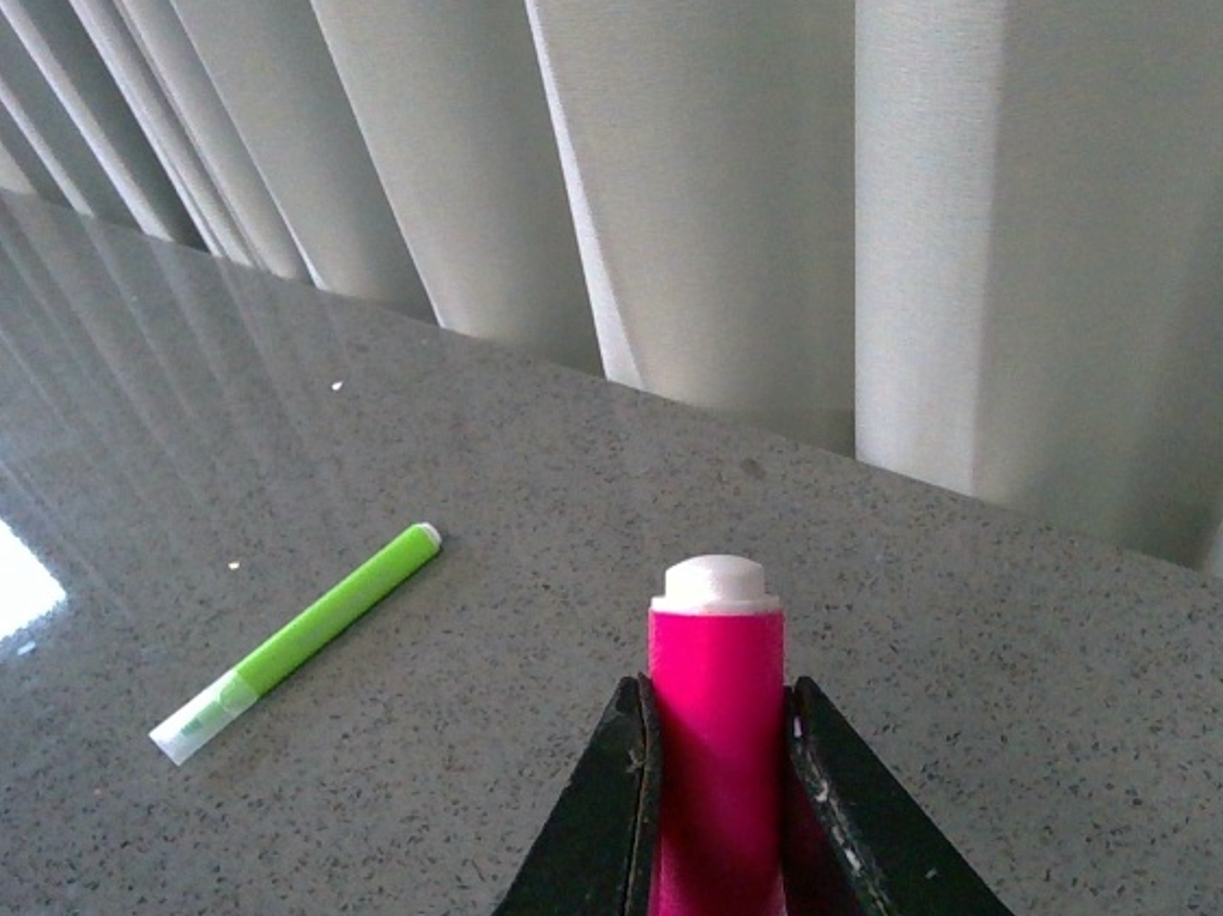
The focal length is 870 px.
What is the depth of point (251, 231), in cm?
62.5
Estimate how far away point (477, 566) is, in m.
0.38
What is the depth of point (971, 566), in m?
0.33
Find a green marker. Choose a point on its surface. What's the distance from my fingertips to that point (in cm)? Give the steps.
Where the fingertips would meet: pixel (689, 708), depth ≈ 10.0 cm
Green marker: pixel (225, 699), depth ≈ 33.0 cm
Forward = object depth - fingertip depth = 33.0 - 10.0 = 23.0 cm
Right of the fingertips ≈ -15.9 cm
Down from the fingertips ≈ 4.9 cm
Distance = √(forward² + right² + down²) = √(23.0² + (-15.9)² + 4.9²) = 28.4 cm
